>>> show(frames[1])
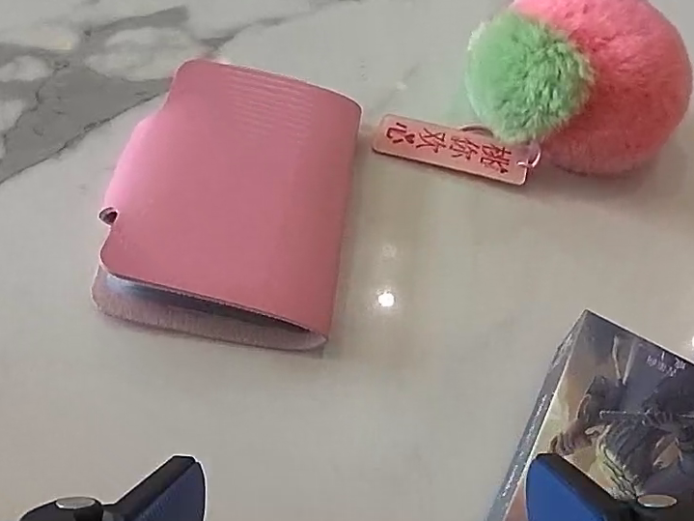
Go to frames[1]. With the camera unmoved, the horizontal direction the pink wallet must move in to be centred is right.
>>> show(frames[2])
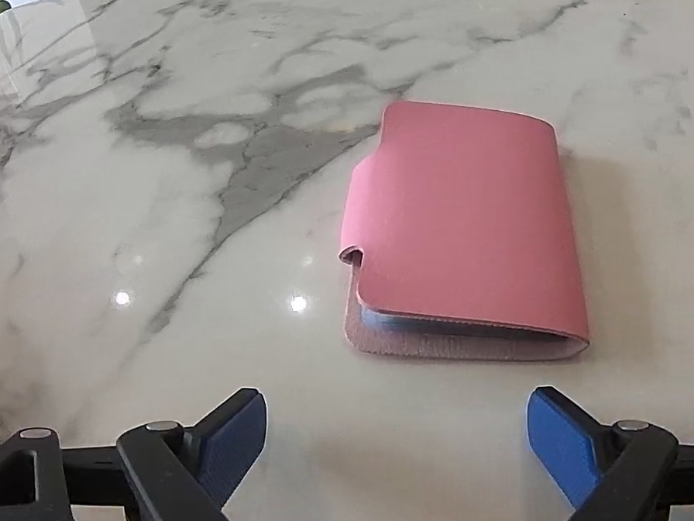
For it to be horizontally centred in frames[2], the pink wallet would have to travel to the left.
